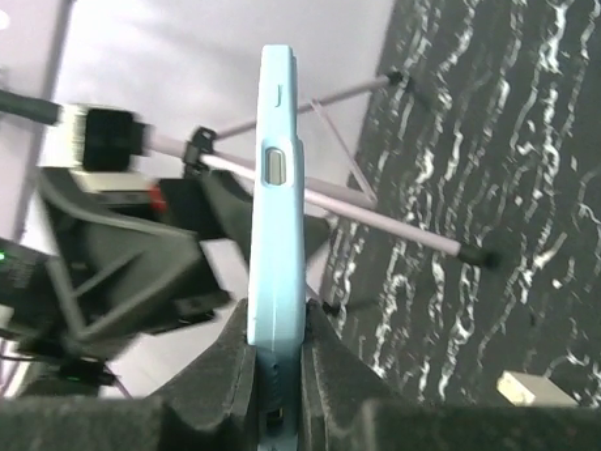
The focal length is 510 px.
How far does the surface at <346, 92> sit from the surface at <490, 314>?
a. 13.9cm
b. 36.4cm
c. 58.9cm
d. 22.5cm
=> b.
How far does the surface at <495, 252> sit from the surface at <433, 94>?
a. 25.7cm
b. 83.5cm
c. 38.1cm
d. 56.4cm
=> a.
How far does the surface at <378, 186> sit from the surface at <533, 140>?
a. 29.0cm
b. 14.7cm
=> a.
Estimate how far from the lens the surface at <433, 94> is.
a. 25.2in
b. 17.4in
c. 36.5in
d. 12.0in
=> a.
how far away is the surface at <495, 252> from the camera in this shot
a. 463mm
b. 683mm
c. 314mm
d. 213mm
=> a.
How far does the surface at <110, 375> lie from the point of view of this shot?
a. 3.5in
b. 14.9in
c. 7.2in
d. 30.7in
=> b.
